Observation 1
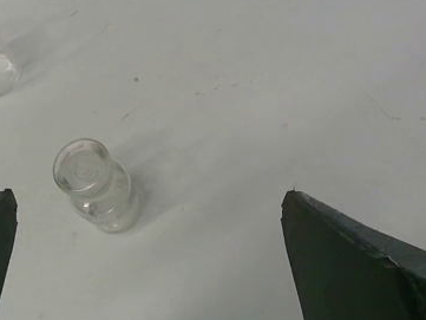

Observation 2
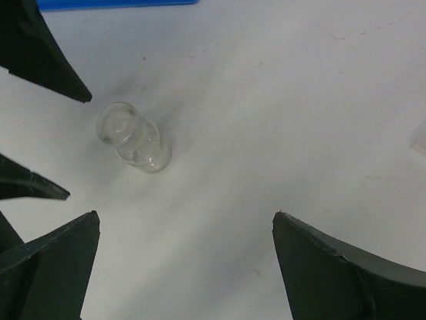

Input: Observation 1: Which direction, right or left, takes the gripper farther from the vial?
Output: right
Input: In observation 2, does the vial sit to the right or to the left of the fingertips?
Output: left
